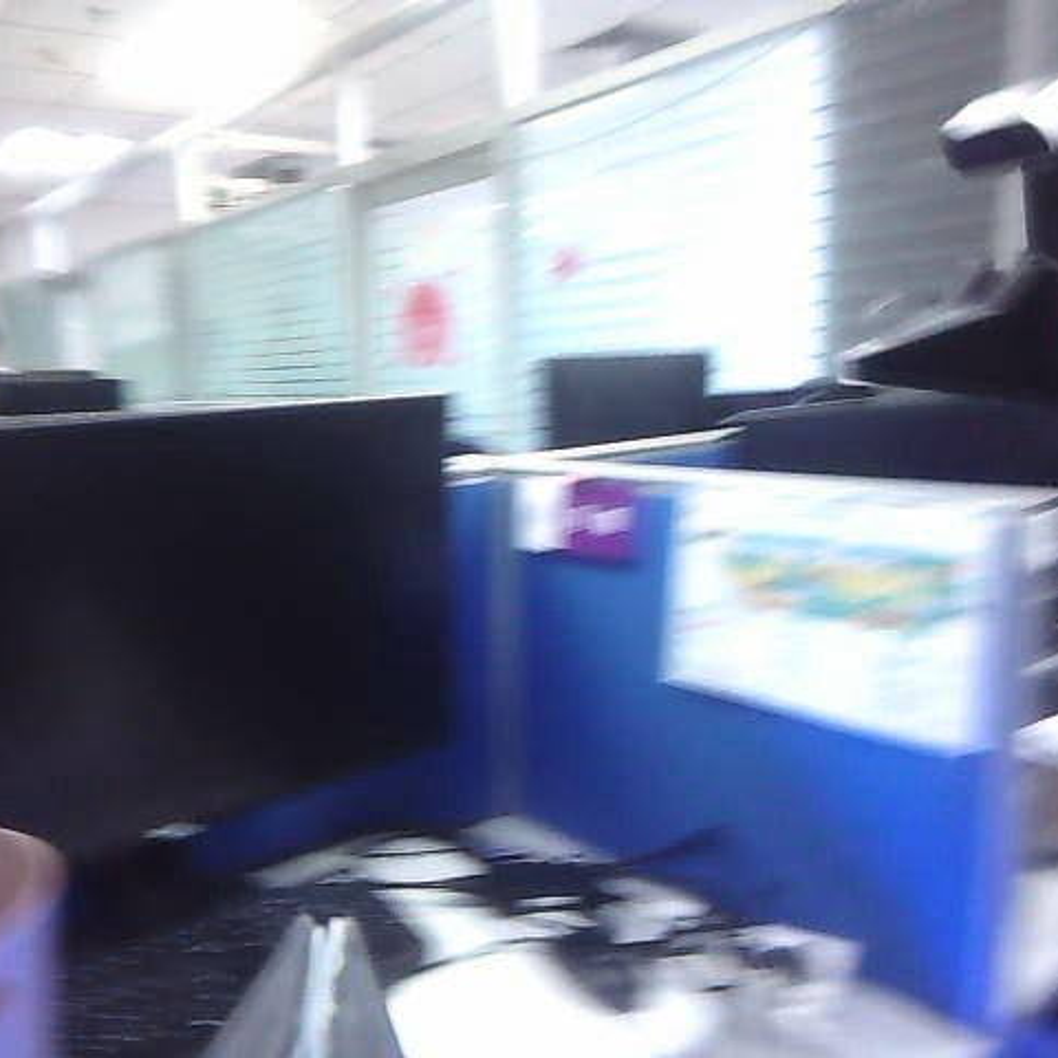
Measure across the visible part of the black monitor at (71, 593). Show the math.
True size ≈ 35.0 cm
Endpoints: (61, 421), (87, 857)
Size in pixels = √((87 - 61)² + (857 - 421)²) = 437 px
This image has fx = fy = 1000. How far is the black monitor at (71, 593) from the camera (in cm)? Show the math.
Depth = focal length × true size / size in pixels = 1000 × 35.0 / 437 = 80.1 cm
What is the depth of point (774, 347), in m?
2.249
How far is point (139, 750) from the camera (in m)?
0.824
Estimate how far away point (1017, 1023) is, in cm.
87.0
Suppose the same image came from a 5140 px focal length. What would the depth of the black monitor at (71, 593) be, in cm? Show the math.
Depth = focal length × true size / size in pixels = 5140 × 35.0 / 437 = 411.7 cm
